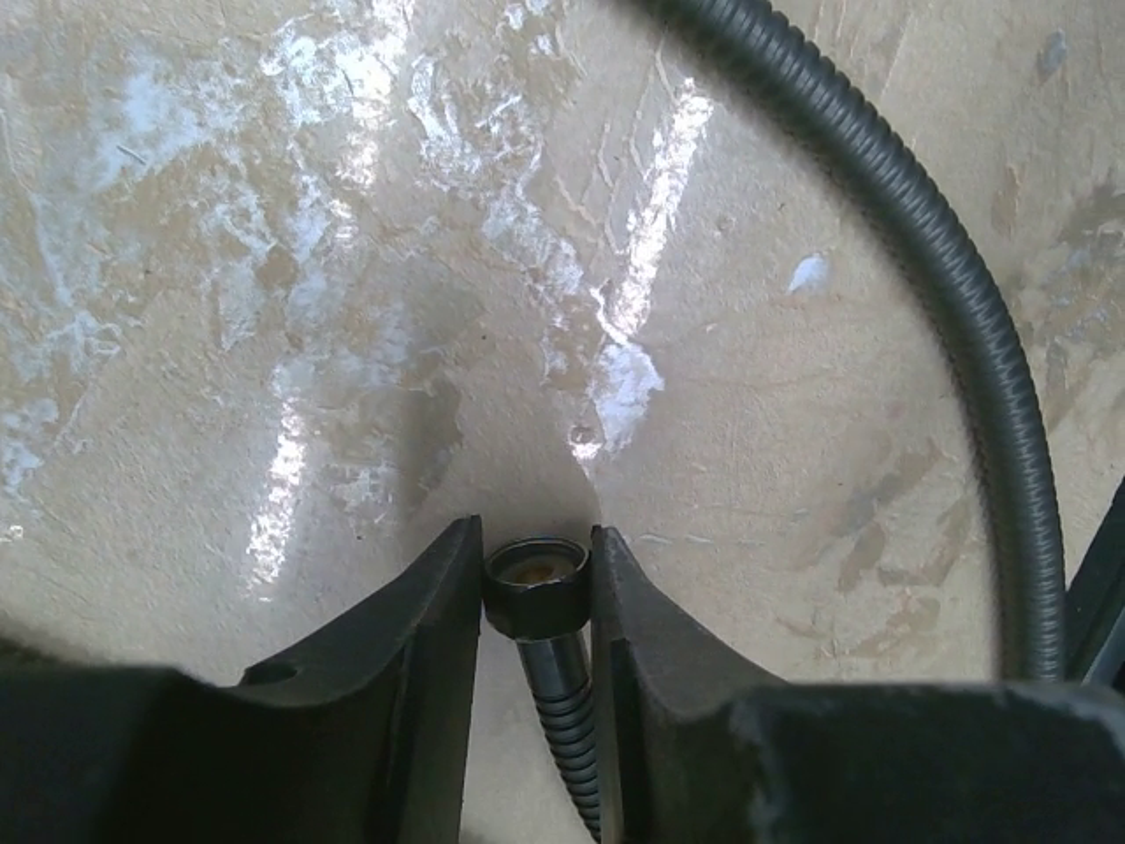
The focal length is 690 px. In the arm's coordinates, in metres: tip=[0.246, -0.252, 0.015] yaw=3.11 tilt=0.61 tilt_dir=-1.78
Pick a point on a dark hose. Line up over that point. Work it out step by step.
Dark hose: pixel (763, 53)
Where the gripper would land: (536, 540)
Gap right in the image ~ 0.043 m
Gap up in the image ~ 0.097 m
Image right, in the arm's axes = (cos(yaw), sin(yaw)) = (cos(3.11), sin(3.11)) = (-1.000, 0.032)
Image up, in the arm's axes = (-sin(yaw), cos(yaw)) = (-0.032, -1.000)
Move = gap right * image right + gap up * image up = 0.043 * (-1.000, 0.032) + 0.097 * (-0.032, -1.000) = (-0.046, -0.096) m
Goal = tip + move = (0.246, -0.252) + (-0.046, -0.096) = (0.200, -0.348) m
Length of the move = sqrt((-0.046)**2 + (-0.096)**2) = 0.106 m
Lined up before the move (within 0.02 m)? 0.106 >= 0.02, so no
